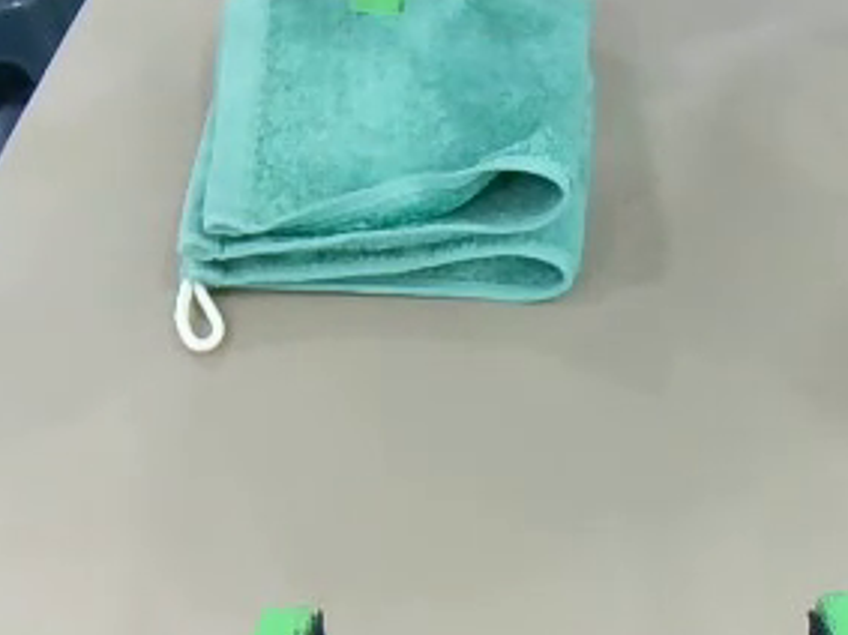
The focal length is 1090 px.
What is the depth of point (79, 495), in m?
0.381
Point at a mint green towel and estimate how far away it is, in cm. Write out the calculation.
Location: (403, 151)
Edge pixels: (196, 164), (588, 164)
Span in pixels = 588 - 196 = 392 px
Physical span: about 17.2 cm
Distance from the camera = focal length * physical span / span in pixels = 1090 * 17.2 / 392 = 47.8 cm
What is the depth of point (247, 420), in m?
0.404
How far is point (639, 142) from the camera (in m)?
0.495
